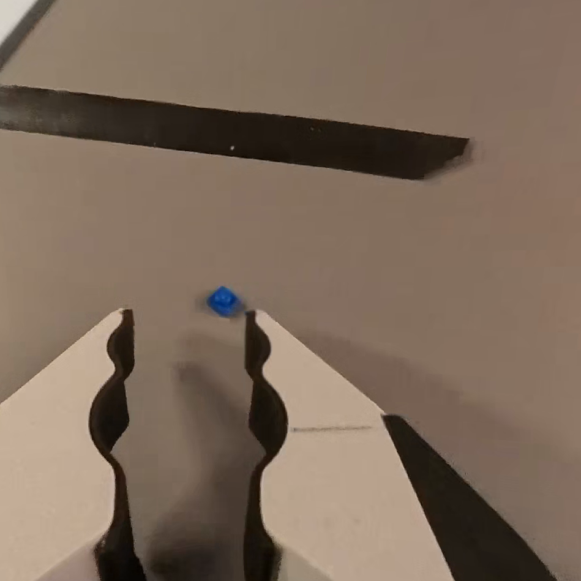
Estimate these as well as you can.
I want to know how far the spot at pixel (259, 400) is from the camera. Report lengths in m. 0.106m
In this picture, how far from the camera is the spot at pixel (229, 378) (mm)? 158mm
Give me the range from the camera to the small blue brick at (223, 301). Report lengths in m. 0.166m
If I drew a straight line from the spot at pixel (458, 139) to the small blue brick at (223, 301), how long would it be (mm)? 122mm
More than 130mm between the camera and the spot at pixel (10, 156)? yes
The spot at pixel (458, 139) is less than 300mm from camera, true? yes
